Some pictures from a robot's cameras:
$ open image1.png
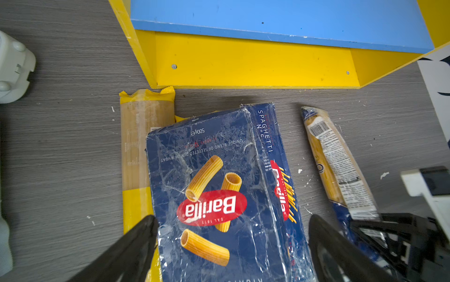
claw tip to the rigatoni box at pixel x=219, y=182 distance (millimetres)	95
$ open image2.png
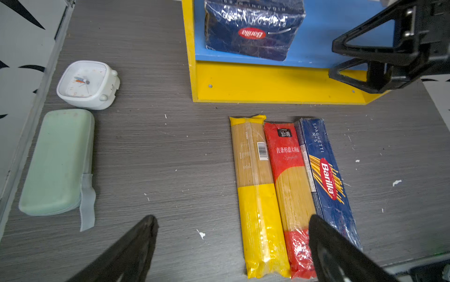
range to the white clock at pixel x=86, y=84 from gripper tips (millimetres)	398
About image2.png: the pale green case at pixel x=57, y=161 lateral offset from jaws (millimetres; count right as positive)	-289
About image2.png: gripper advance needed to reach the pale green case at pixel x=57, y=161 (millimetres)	159
